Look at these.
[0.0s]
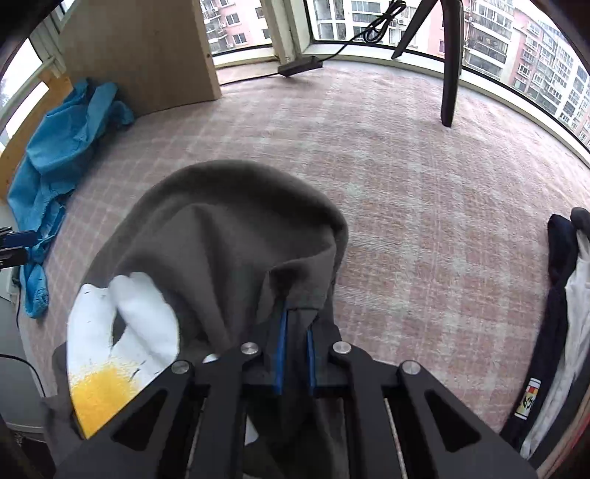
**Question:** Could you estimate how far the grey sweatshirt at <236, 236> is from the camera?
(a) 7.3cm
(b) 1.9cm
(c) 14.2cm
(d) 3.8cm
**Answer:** c

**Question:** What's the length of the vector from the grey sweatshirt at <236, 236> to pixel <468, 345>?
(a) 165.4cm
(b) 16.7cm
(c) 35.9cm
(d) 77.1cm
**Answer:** b

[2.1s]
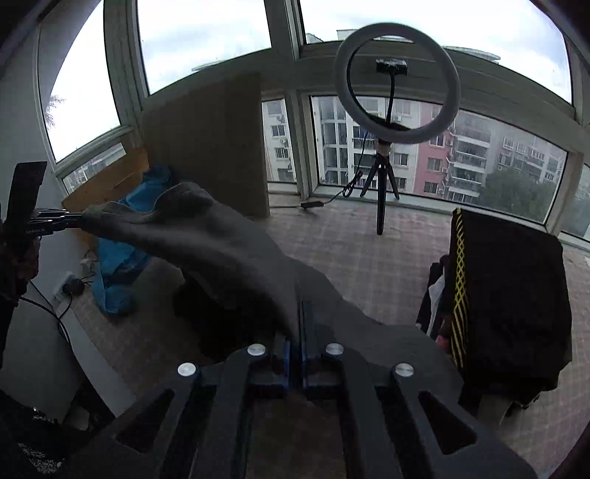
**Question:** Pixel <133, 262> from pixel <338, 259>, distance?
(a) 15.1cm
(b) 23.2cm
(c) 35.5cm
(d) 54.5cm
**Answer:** d

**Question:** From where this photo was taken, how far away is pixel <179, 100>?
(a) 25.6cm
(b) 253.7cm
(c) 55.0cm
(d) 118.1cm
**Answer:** c

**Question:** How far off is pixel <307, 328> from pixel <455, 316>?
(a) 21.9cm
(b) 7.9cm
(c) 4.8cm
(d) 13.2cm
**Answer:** a

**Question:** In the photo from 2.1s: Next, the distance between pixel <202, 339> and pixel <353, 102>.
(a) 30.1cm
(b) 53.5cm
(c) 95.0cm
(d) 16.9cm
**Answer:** b

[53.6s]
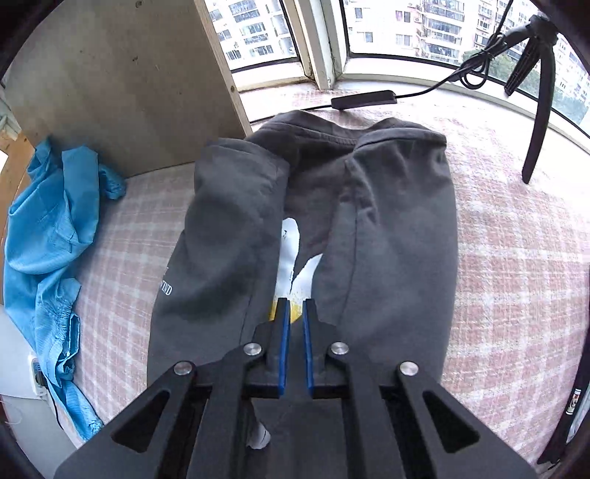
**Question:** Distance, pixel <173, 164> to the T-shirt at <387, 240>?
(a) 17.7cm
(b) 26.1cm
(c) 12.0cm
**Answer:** b

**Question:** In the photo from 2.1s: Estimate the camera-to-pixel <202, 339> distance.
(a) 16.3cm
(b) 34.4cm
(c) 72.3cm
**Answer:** b

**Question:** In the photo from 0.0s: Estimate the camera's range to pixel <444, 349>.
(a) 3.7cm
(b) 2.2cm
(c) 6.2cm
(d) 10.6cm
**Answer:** d

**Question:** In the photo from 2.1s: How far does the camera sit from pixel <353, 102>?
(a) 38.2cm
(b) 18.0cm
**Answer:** a

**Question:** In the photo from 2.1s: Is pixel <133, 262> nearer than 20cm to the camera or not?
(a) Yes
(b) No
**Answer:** b

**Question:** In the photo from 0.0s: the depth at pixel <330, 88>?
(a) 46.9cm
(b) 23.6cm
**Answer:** b

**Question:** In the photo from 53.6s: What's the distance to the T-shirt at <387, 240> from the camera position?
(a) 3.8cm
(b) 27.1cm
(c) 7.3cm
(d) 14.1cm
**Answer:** d

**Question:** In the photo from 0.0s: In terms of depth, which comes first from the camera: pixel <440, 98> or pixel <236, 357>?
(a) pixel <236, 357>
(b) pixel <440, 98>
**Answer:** a

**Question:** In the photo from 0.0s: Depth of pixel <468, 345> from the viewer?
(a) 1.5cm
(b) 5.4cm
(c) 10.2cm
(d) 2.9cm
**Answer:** c

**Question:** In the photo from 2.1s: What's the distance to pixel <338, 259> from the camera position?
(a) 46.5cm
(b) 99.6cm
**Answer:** a

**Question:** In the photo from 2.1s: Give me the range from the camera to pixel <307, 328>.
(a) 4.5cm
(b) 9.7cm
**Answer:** b

